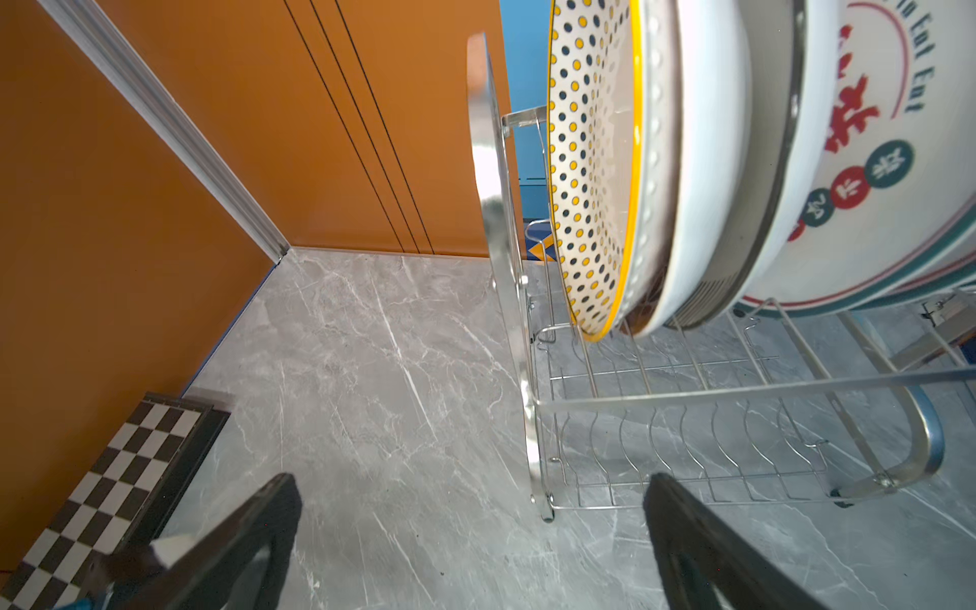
The horizontal offset in the image from the tool tip to the yellow-dotted plate at (586, 175) is 8.3 centimetres right.
Along its own axes, the gripper should go toward the dish rack at (488, 175) by 0.4 centimetres right and 6.5 centimetres up.
In the tool frame, the up-or-down offset from the tool line to the yellow-dotted plate at (586, 175) is 4.9 centimetres up.
